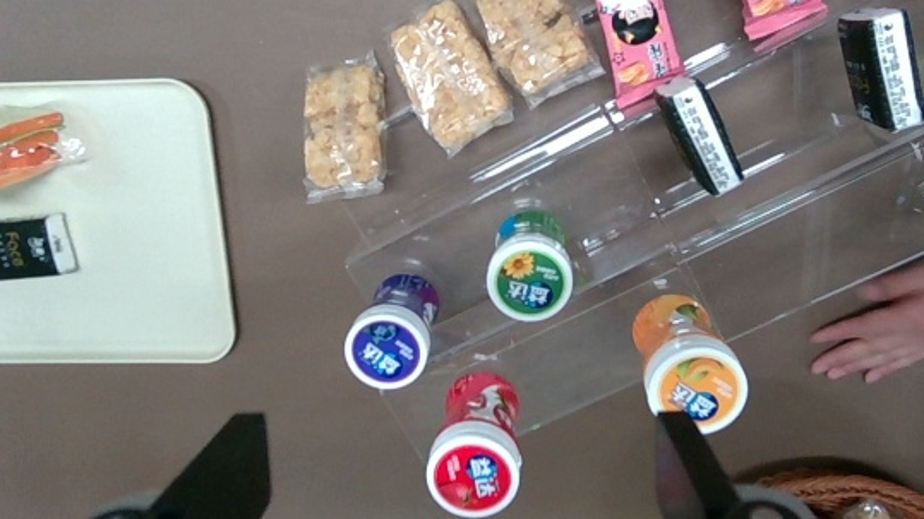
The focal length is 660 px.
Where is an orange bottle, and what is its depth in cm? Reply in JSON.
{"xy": [695, 372], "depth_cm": 36.4}
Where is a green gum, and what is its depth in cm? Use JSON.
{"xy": [532, 268], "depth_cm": 42.3}
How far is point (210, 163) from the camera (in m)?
0.59
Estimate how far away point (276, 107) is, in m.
0.57
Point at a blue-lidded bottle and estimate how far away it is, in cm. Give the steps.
Pixel: (391, 334)
Endpoints: (361, 314), (430, 348)
Span in the image = √((430 - 361)² + (348 - 314)²) = 77 px
Actual span ≈ 5.0 cm
Distance from the camera = focal length × actual span / span in the image = 660 × 5.0 / 77 = 42.9 cm
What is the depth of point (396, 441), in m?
0.64
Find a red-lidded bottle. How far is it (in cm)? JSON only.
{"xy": [472, 466], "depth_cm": 38.2}
